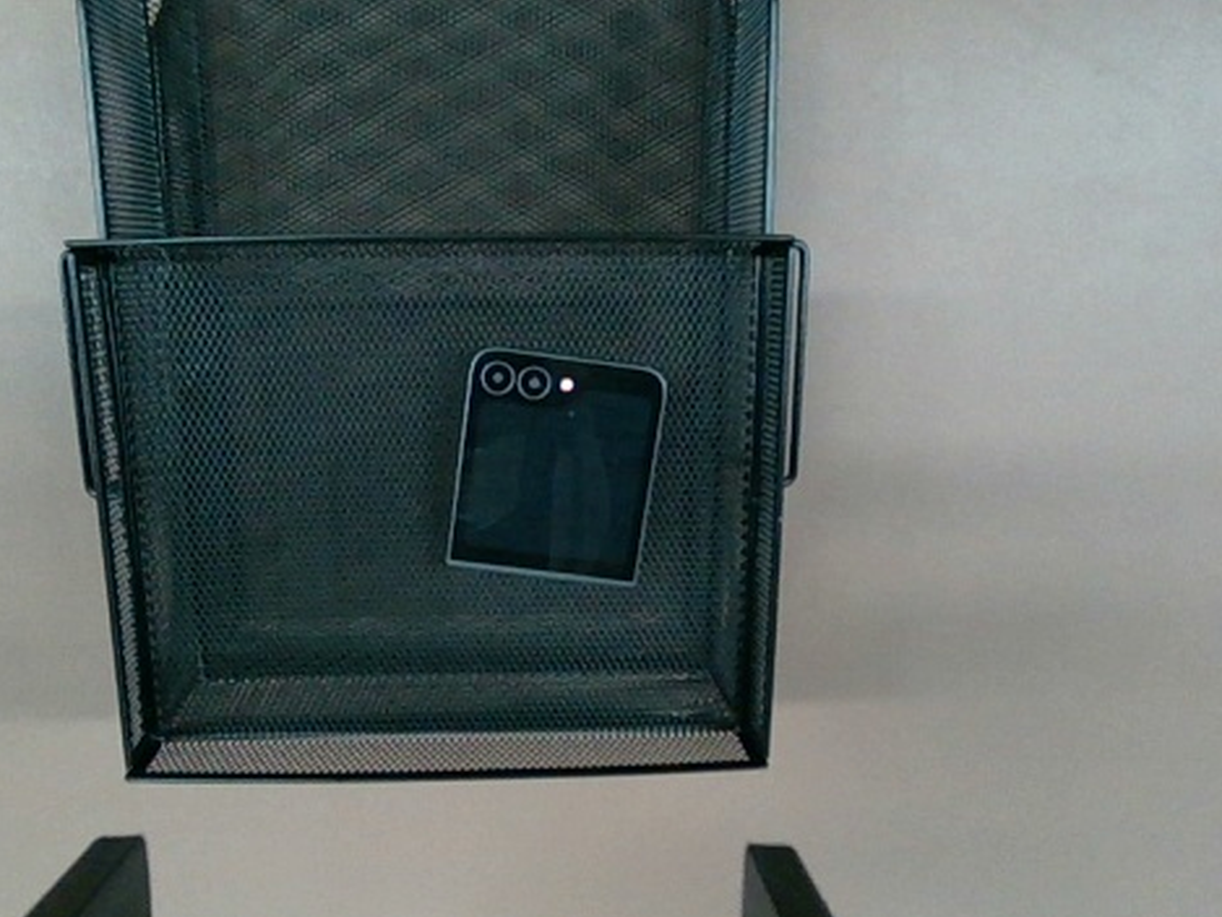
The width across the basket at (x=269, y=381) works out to 0.251m.
